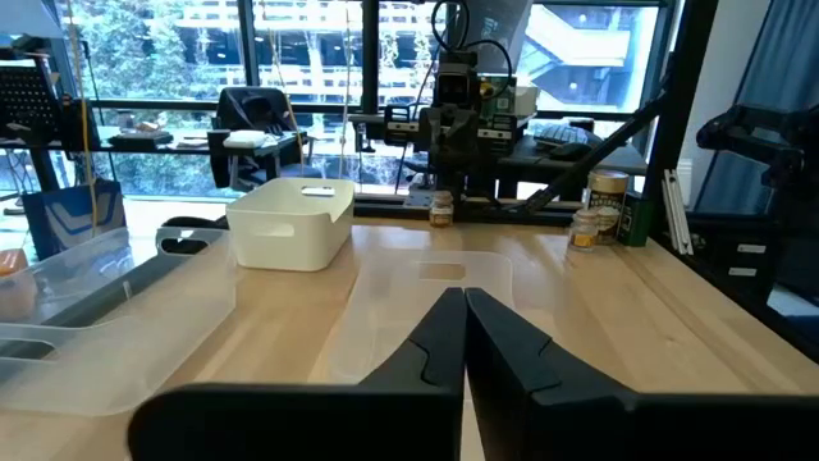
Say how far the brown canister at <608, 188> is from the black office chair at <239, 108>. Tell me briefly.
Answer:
Somewhere around 2844 mm.
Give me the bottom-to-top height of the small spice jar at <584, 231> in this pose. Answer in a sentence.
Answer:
It's 49 mm tall.
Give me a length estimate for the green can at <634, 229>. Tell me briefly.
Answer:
Best guess, 78 mm.
